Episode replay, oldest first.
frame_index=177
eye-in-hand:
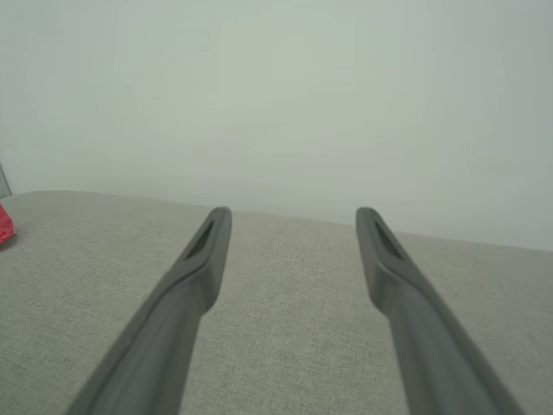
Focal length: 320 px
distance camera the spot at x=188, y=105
Looks like 662 millimeters.
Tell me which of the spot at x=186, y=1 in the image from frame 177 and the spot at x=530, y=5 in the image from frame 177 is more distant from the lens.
The spot at x=186, y=1 in the image from frame 177 is further away.
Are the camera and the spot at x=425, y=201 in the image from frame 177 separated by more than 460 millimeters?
Yes.
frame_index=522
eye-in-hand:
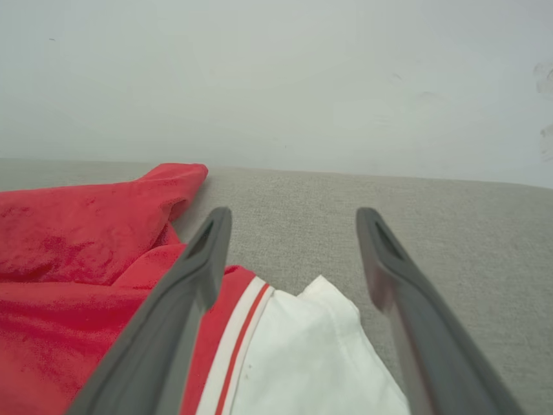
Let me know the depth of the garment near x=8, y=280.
The garment near x=8, y=280 sits about 232 millimeters away.
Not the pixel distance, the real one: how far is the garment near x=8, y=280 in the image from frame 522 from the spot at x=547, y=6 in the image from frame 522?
~683 millimeters
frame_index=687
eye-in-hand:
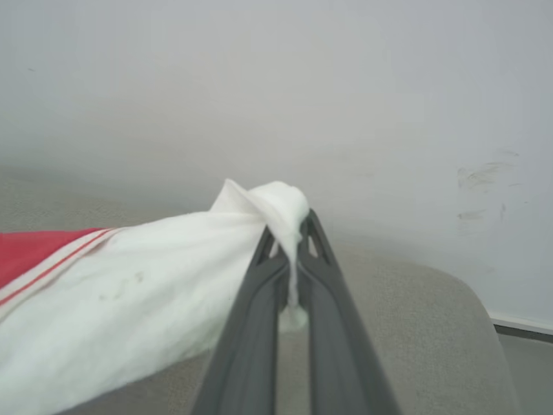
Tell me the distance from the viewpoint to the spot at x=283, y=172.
616 millimeters or so.
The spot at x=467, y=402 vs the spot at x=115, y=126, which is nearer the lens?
The closer one is the spot at x=467, y=402.
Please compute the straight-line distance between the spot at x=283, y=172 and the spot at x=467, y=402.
Somewhere around 448 millimeters.
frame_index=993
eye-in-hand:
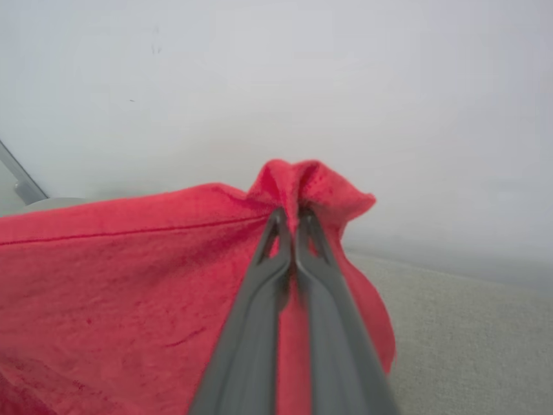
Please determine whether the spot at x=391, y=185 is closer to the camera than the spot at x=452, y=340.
No.
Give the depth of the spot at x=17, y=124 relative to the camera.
Somewhere near 835 millimeters.
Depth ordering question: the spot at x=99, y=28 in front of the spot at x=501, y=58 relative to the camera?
No.
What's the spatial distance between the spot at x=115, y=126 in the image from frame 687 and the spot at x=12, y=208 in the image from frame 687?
Straight line: 228 millimeters.
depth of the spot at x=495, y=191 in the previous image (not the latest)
I'd estimate 548 millimeters.
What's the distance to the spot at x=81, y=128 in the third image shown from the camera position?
It's roughly 649 millimeters from the lens.
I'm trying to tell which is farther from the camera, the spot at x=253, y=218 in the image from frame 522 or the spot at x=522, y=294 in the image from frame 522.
I'd go with the spot at x=253, y=218 in the image from frame 522.
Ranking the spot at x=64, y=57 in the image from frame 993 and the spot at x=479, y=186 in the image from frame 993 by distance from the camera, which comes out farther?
Farther: the spot at x=64, y=57 in the image from frame 993
